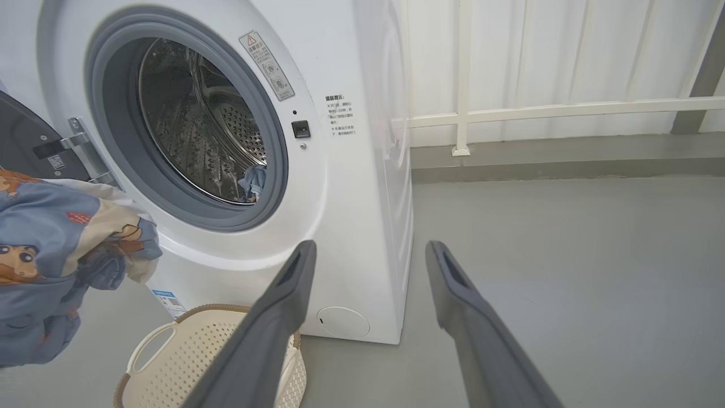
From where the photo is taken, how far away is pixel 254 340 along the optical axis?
0.061 m

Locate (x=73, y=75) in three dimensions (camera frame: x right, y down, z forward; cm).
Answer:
(-41.5, -18.6, 37.5)

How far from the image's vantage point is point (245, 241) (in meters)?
0.486

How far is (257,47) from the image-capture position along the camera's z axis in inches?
12.17

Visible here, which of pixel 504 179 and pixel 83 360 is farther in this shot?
pixel 504 179

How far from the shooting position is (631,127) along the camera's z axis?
3.339 feet

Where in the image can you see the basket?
(187,352)

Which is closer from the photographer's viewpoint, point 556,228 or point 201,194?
point 201,194

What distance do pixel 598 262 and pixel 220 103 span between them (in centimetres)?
102.5

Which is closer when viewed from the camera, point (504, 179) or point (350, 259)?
point (350, 259)

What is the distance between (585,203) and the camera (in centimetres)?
81.9

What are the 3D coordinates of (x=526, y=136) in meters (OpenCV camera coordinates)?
(0.671, -0.274, 1.109)

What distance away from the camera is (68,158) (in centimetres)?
41.2

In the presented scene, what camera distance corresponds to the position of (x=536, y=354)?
0.483 meters

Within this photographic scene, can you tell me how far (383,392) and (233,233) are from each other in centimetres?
38.3

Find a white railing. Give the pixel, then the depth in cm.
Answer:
[566, 107], 94.1 cm

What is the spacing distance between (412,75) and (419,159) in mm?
315

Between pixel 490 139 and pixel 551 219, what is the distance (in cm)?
47.2

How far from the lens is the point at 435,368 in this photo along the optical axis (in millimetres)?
497
